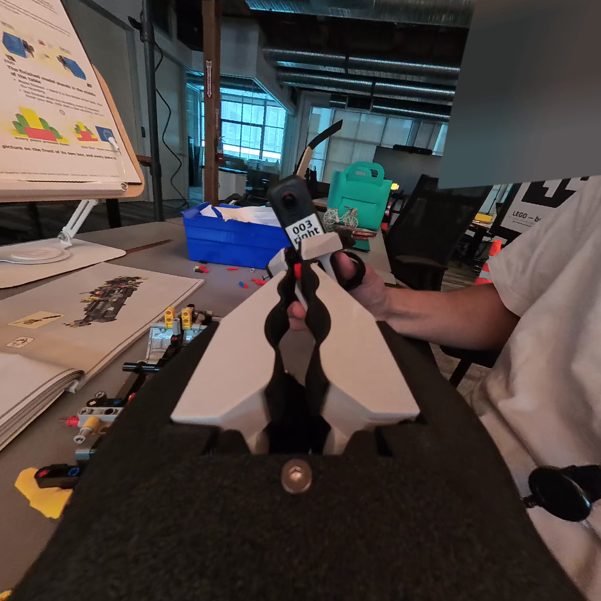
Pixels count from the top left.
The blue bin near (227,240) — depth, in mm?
535

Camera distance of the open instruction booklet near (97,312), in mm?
331

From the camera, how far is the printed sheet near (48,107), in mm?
376

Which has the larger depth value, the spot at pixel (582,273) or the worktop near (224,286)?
worktop near (224,286)

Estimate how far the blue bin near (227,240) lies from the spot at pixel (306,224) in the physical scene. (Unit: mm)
290

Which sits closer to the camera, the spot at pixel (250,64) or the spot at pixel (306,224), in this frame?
spot at pixel (306,224)

